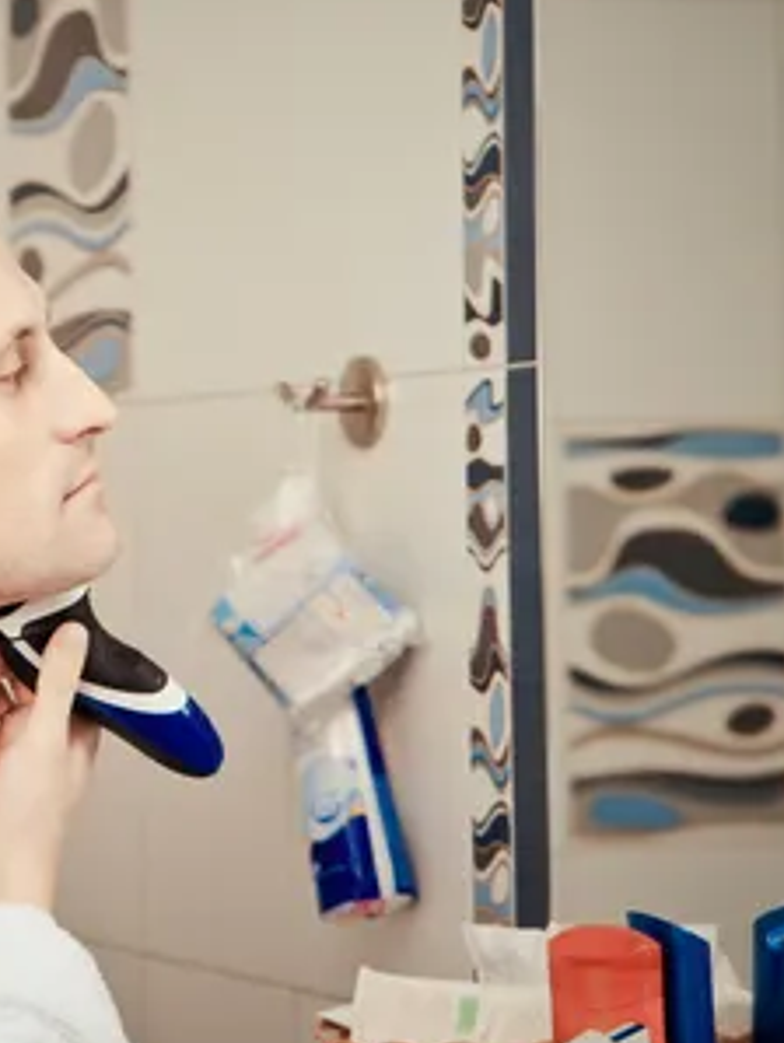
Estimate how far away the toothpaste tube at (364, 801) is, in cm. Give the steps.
Opposite edges: (351, 691), (394, 909)
Actual size ≈ 15.2 cm
Size in the image = sqrt((394 - 351)^2 + (909 - 691)^2) = 222 px
Focal length ≈ 2650 px
Distance = focal length * actual size / size in the image = 2650 * 15.2 / 222 = 181.4 cm
